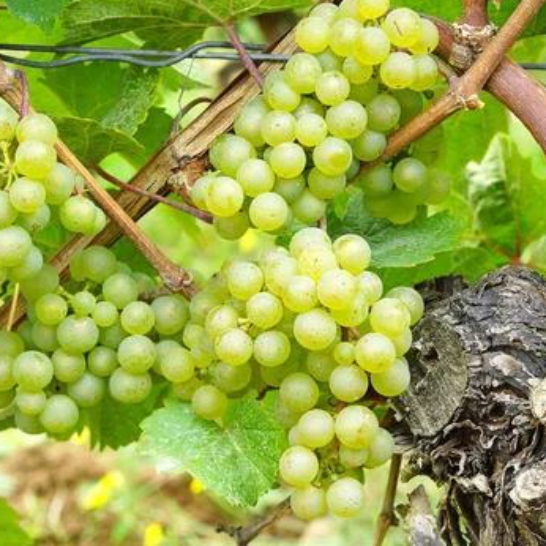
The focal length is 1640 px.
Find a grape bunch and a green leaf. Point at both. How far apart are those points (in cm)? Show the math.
Grape bunch: pixel (306, 357), depth ≈ 59.3 cm
Green leaf: pixel (220, 447), depth ≈ 58.7 cm
Gap across the image ≈ 4.4 cm
Depth gap = 59.3 - 58.7 = 0.6 cm
Distance = √(gap across the image² + depth gap²) = √(4.4² + 0.6²) = 4.4 cm
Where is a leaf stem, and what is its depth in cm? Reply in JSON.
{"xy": [245, 56], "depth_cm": 60.3}
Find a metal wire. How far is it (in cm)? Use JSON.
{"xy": [198, 52], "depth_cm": 64.5}
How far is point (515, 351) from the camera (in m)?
0.60
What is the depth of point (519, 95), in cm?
59.9
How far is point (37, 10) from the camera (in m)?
0.62
